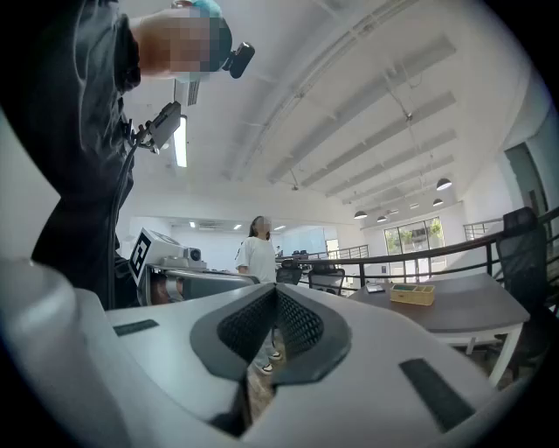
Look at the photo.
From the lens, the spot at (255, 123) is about 2.07 metres away.
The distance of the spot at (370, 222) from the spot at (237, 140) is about 7.22 metres.
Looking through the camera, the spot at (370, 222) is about 6.27 metres away.
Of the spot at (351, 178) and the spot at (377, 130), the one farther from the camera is the spot at (351, 178).
